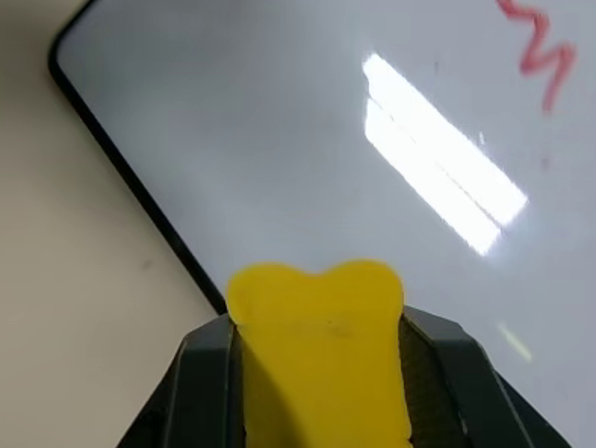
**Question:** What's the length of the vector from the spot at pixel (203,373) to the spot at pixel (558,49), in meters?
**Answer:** ~0.142 meters

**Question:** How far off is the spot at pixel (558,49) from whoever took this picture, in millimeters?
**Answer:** Roughly 172 millimeters from the viewpoint.

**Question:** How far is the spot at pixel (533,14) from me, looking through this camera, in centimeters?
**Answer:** Roughly 17.5 centimeters from the viewpoint.

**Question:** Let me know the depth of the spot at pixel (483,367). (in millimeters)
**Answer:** It's 77 millimeters away.

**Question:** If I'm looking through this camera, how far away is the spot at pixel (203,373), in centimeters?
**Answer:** Around 7.8 centimeters.

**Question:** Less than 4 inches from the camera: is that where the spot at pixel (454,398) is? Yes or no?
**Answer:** yes

